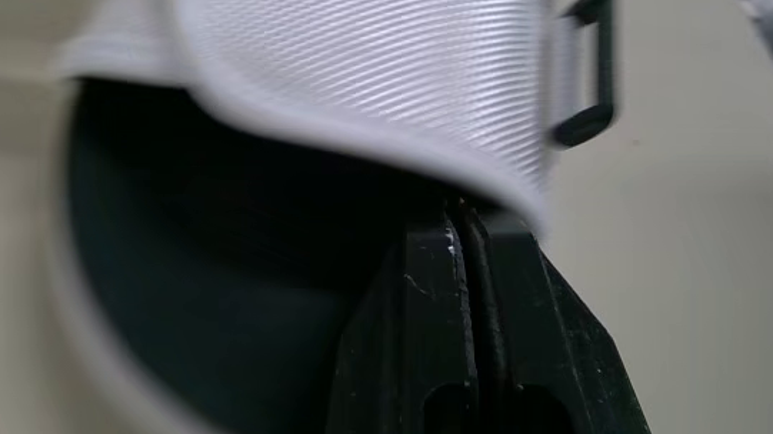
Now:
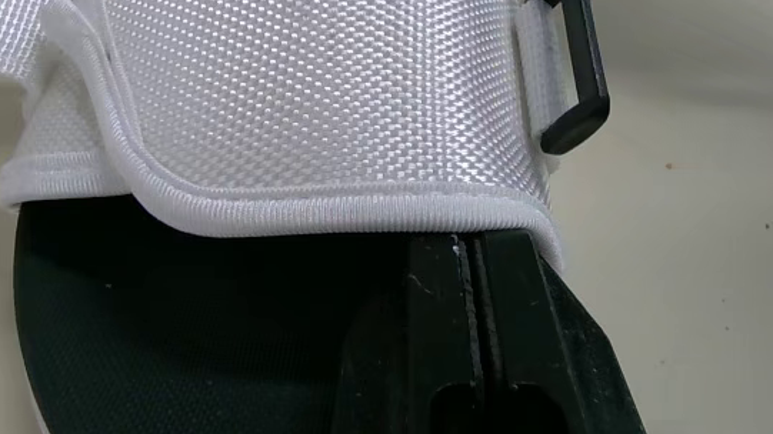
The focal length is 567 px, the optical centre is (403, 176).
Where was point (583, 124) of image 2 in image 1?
on the gripper
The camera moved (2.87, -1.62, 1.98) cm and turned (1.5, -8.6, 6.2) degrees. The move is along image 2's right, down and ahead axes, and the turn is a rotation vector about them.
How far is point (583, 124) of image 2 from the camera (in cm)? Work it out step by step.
In image 1: it moves with the camera, so can't triangulate
Estimated depth ≈ 9.2 cm
